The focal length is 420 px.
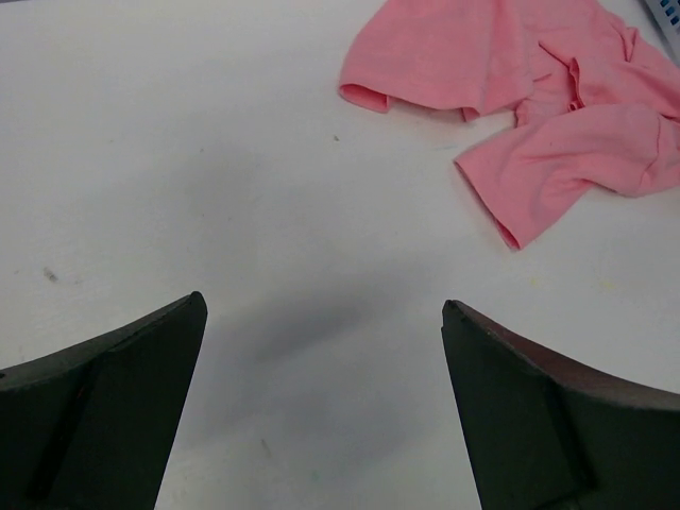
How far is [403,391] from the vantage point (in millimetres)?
268

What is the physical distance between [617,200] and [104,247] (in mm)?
395

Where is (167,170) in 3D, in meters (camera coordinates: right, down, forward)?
(-0.108, -0.055, 0.261)

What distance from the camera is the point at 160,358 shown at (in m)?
0.11

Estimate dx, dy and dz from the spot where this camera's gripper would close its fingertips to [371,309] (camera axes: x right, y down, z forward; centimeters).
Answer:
(2.8, 1.7, 12.5)

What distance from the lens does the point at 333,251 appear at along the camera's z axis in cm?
27.7

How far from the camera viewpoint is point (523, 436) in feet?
0.28

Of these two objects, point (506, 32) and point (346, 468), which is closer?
point (346, 468)

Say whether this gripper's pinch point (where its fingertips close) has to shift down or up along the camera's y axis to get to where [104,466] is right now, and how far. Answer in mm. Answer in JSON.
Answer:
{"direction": "down", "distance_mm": 27}

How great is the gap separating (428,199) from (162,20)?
8.78 inches

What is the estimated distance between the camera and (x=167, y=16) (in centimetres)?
28.3

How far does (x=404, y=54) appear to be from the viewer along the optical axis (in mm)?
306

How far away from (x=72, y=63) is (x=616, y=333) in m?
0.43

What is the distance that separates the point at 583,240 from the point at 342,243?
0.663 ft

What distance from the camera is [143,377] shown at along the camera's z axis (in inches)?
4.11

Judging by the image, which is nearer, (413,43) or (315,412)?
(315,412)

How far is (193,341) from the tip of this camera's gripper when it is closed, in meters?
0.04

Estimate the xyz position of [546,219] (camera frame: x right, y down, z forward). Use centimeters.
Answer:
(16.4, -3.0, 32.5)

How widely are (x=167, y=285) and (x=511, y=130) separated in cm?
28.7

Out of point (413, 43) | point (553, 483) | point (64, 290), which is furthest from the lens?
point (413, 43)

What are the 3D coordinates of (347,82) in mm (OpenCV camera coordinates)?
(7, -125, 295)

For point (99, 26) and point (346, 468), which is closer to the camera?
point (346, 468)

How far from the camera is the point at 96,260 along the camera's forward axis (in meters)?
0.24

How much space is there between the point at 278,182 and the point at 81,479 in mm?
219

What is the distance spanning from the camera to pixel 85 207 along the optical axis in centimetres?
24.4

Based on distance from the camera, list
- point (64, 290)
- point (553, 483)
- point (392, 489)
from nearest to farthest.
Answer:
point (553, 483)
point (64, 290)
point (392, 489)

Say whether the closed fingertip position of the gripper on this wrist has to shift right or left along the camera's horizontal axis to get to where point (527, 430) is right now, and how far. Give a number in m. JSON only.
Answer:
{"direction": "right", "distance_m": 0.044}
